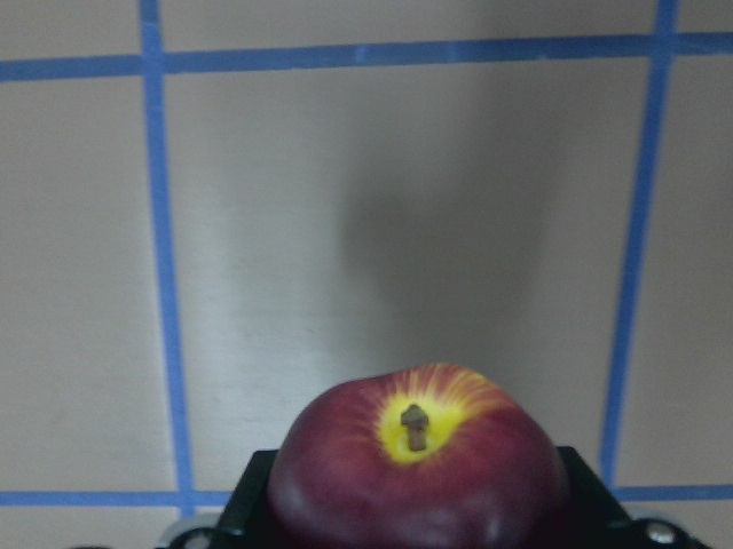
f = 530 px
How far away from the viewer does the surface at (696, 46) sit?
Its depth is about 24.6 cm.
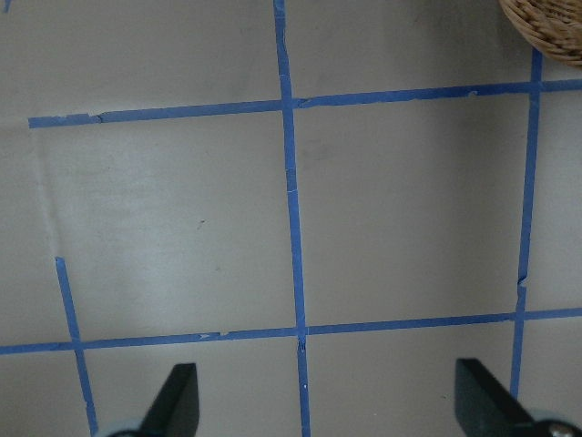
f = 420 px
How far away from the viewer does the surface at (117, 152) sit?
Its depth is about 41.2 cm.
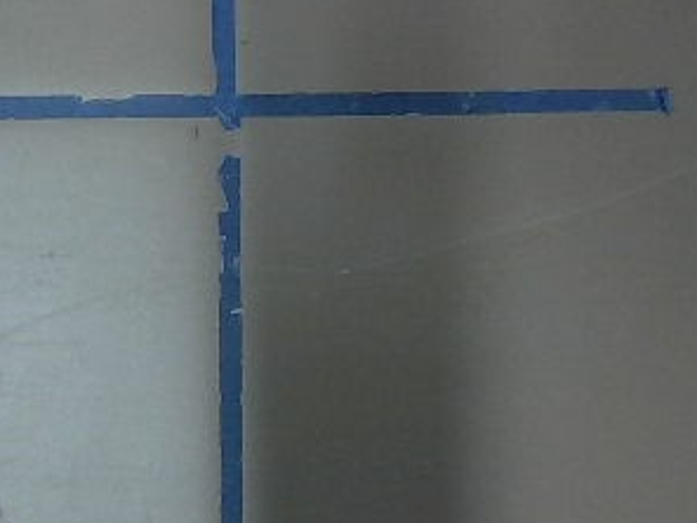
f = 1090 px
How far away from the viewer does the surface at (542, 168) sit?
Its depth is about 49.0 cm.
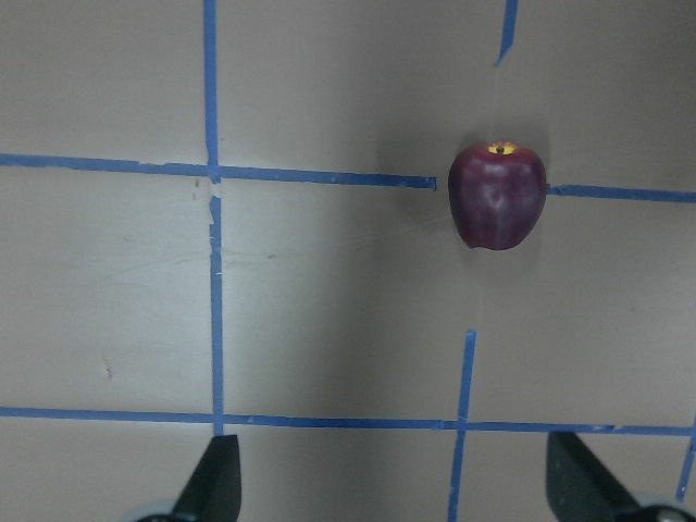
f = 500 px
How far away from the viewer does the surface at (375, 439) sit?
Its depth is about 50.3 cm.
